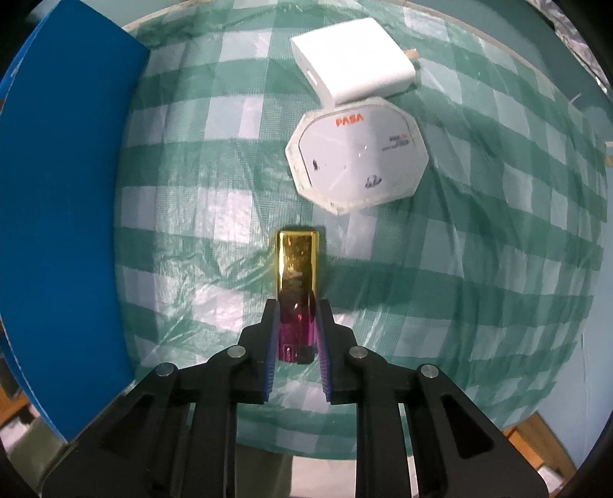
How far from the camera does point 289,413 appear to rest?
15.0 cm

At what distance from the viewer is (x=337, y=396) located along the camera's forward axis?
0.208 feet

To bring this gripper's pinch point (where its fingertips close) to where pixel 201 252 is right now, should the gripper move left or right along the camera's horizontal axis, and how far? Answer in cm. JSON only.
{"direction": "left", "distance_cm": 5.9}

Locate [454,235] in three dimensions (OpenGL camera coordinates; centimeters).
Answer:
(9.4, 0.8, -11.8)

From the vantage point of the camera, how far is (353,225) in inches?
4.90

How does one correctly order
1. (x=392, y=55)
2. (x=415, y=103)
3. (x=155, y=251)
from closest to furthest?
(x=392, y=55) < (x=415, y=103) < (x=155, y=251)

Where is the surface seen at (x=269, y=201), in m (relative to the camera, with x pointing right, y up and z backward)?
(-0.015, 0.025, -0.127)

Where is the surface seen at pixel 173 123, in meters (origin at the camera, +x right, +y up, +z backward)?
(-0.081, 0.082, -0.125)

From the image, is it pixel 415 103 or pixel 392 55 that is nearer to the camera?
pixel 392 55

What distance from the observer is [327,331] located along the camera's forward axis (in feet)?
0.300

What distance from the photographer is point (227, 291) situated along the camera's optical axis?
13.8 cm

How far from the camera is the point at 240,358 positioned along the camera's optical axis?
7.4 centimetres

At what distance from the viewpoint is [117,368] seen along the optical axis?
143 millimetres

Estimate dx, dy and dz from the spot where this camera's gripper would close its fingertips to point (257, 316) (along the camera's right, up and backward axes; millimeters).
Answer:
(-25, -5, -10)

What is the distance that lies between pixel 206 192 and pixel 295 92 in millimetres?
79

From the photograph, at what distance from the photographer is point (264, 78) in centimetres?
11.5

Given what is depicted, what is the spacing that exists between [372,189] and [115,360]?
0.231m

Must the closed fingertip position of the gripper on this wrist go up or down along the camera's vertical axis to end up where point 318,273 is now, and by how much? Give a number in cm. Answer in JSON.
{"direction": "up", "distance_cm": 2.2}

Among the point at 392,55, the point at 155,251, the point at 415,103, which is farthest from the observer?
the point at 155,251

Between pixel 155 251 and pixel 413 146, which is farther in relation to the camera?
pixel 155 251

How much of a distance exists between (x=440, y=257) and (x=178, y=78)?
20.9cm

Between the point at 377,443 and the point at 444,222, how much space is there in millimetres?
120

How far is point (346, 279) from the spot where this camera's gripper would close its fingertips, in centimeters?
3.3

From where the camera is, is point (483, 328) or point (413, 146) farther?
point (483, 328)

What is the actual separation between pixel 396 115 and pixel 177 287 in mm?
164

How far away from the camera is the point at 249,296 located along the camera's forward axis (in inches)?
5.40

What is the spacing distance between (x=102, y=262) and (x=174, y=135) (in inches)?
4.17
